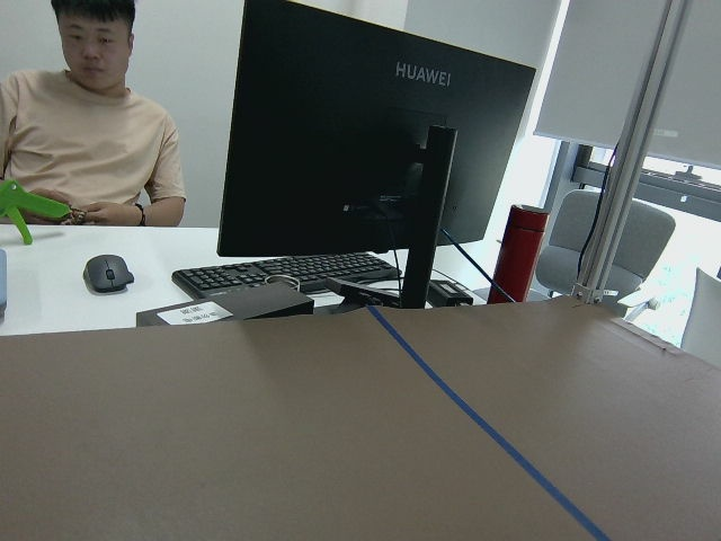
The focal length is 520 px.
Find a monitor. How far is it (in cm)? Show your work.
Location: (372, 145)
Edge pixels: (365, 251), (390, 28)
Apparent size = sqrt((390 - 365)^2 + (251 - 28)^2) = 224 px
Physical size: about 31.4 cm
Distance from the camera = focal length * physical size / apparent size = 520 * 31.4 / 224 = 72.9 cm
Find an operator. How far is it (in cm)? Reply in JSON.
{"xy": [91, 125], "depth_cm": 140.3}
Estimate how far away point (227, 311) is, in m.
0.677
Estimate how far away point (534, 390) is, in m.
0.543
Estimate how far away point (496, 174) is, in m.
0.923
